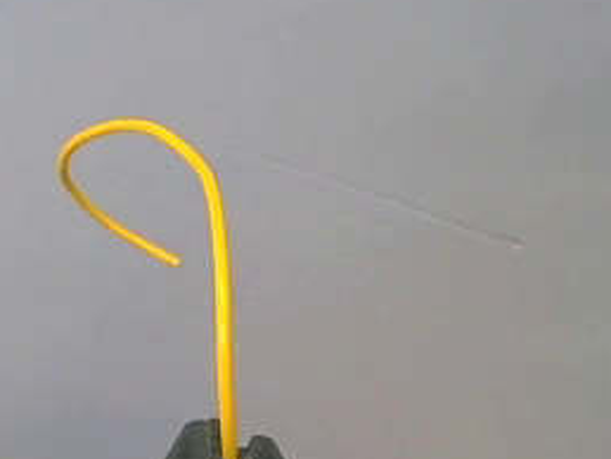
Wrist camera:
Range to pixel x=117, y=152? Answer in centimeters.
around 35.4 cm

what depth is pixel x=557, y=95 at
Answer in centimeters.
around 27.6 cm

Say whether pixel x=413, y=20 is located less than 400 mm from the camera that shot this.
yes

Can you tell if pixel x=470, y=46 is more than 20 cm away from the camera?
yes

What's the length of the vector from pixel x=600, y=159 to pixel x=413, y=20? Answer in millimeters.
around 75 mm

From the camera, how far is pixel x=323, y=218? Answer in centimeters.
around 35.5 cm

